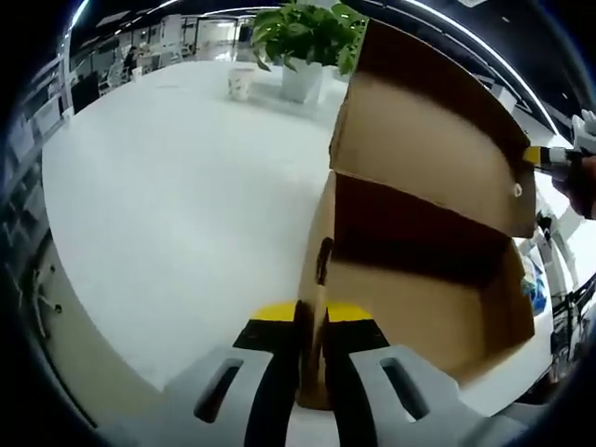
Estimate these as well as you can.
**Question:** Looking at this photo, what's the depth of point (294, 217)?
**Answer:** approximately 22.6 cm

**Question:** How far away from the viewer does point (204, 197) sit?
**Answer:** approximately 21.5 cm

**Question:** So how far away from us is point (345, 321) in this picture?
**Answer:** approximately 8.2 cm

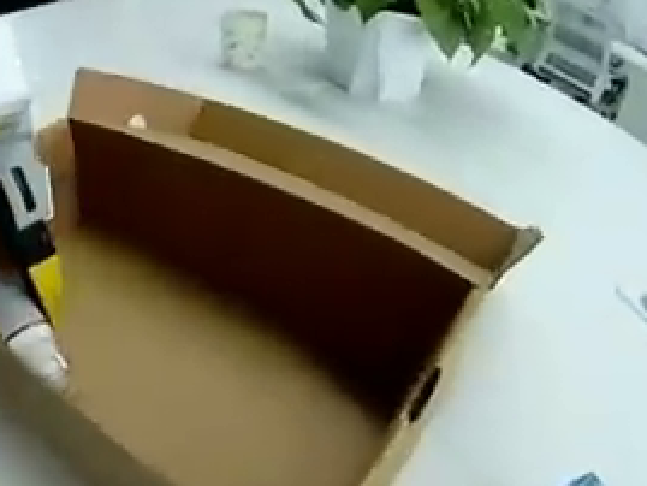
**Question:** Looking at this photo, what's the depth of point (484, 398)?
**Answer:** approximately 29.0 cm

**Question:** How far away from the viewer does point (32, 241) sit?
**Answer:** approximately 24.6 cm

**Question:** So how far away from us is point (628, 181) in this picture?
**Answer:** approximately 66.7 cm

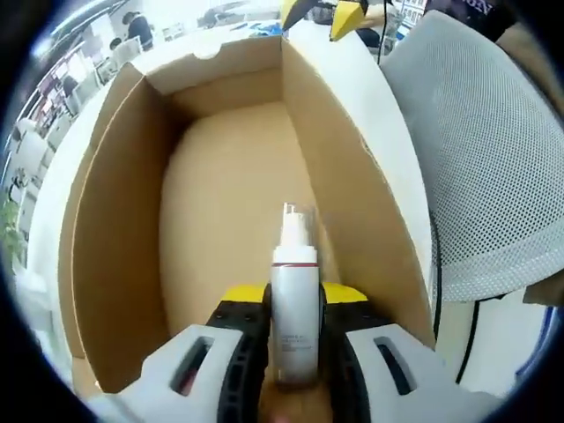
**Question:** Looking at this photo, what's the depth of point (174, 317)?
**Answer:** approximately 10.7 cm

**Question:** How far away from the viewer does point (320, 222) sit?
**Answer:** approximately 14.2 cm

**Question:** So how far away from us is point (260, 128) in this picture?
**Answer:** approximately 18.3 cm

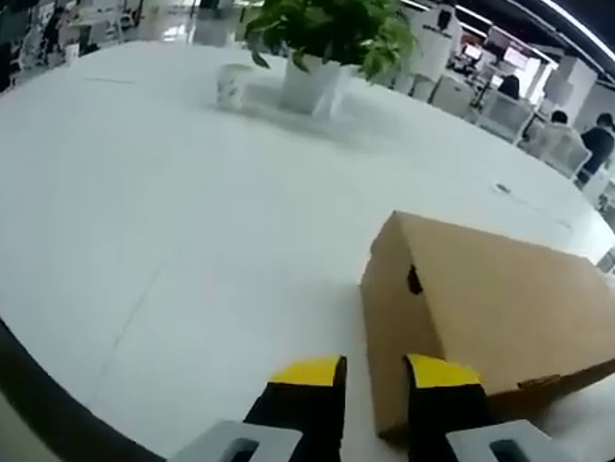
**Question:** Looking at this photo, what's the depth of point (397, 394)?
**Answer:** approximately 15.8 cm

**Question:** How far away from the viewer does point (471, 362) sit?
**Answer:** approximately 12.2 cm

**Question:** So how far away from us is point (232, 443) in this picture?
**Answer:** approximately 5.7 cm

